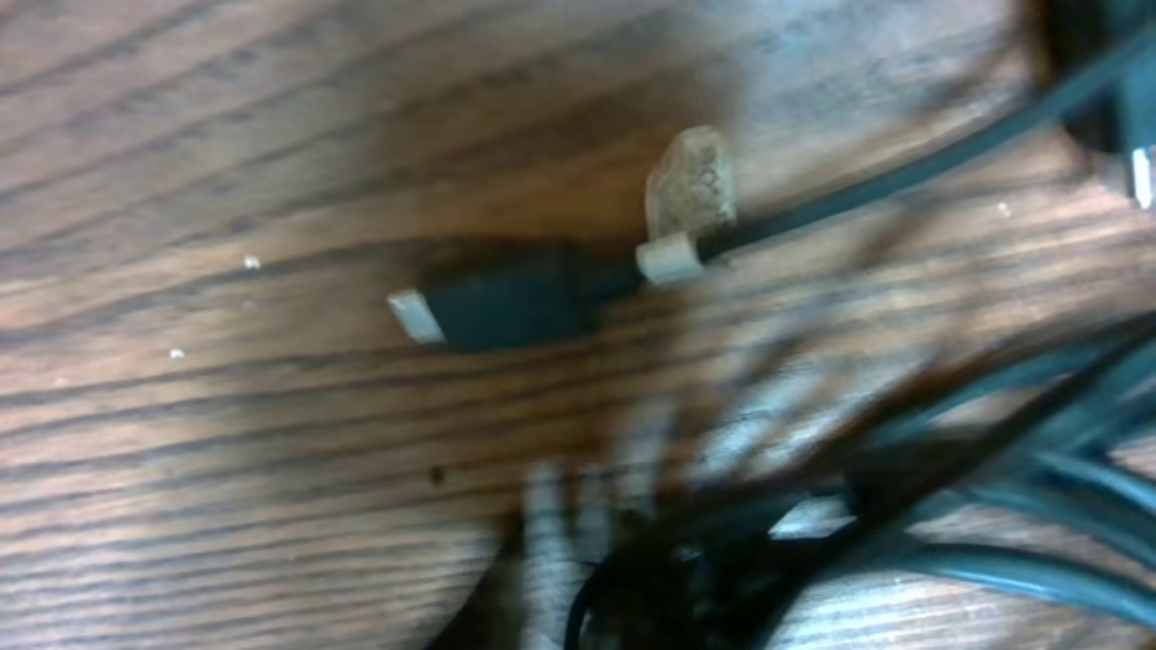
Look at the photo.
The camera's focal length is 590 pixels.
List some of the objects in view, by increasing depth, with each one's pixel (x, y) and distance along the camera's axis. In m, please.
black USB cable: [555, 291]; 0.077 m
black plastic connector: [546, 293]; 0.078 m
black cable bundle: [708, 575]; 0.098 m

